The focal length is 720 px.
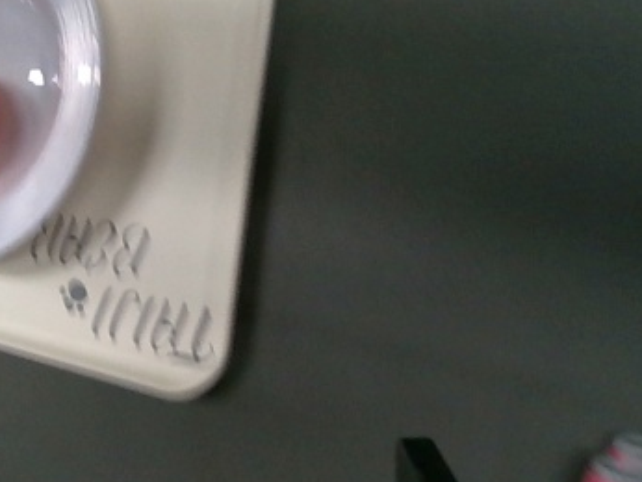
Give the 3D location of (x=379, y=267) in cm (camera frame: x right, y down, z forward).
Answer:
(2.7, 1.3, 35.6)

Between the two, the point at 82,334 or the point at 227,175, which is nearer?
the point at 227,175

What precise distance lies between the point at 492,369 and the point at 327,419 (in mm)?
84

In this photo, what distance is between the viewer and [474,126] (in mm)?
341

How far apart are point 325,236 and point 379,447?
105 mm

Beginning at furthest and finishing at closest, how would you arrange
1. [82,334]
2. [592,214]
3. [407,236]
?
[82,334] → [407,236] → [592,214]

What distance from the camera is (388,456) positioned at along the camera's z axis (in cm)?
35.5

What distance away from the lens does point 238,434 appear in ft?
1.249

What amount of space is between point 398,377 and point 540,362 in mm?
64

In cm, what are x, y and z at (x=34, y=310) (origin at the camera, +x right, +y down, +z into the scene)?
(-17.6, 4.3, 42.4)

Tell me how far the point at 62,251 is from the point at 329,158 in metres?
0.174

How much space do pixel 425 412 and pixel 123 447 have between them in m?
0.174

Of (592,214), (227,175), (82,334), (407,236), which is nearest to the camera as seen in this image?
(592,214)

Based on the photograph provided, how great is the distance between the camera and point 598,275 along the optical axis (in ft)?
1.068

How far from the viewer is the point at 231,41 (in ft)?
1.242

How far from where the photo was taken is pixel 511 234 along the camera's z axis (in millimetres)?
336

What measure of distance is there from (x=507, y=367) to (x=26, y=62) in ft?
1.067

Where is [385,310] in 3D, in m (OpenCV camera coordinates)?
(0.030, 0.033, 0.355)

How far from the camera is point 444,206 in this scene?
34.6 centimetres

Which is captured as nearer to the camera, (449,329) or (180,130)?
(449,329)

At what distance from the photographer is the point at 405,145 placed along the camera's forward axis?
1.152 ft

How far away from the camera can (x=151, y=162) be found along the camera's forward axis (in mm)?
395

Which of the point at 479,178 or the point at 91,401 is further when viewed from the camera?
the point at 91,401
